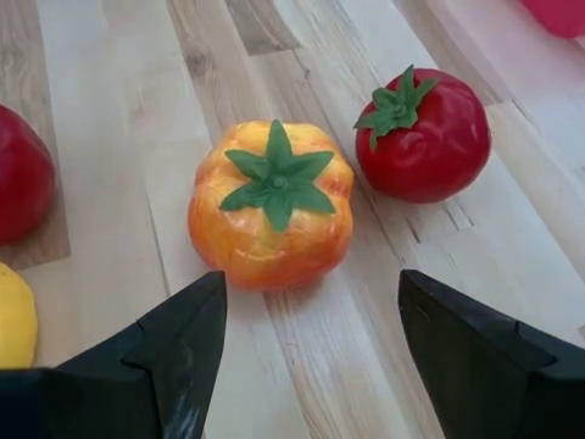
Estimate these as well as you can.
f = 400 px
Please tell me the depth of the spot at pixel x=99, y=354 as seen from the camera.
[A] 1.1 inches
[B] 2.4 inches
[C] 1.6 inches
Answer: [B] 2.4 inches
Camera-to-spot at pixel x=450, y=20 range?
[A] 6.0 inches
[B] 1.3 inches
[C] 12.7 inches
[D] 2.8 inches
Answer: [C] 12.7 inches
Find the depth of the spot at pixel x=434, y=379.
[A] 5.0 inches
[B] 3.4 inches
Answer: [B] 3.4 inches
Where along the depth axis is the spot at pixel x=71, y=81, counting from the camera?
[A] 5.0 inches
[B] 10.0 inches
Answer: [B] 10.0 inches
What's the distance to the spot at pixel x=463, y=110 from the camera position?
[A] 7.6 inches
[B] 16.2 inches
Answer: [A] 7.6 inches
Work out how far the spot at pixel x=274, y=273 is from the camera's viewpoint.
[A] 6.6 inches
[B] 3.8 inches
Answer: [A] 6.6 inches
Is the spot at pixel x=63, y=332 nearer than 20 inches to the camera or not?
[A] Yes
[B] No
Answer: [A] Yes
